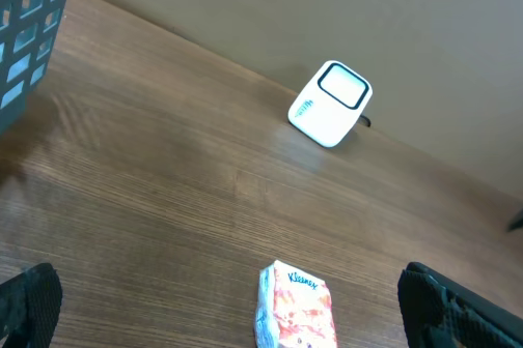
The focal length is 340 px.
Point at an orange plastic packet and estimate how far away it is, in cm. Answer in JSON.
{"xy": [293, 313], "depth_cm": 23.8}
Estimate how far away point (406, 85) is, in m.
0.608
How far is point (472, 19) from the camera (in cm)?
52.8
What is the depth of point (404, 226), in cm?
45.1
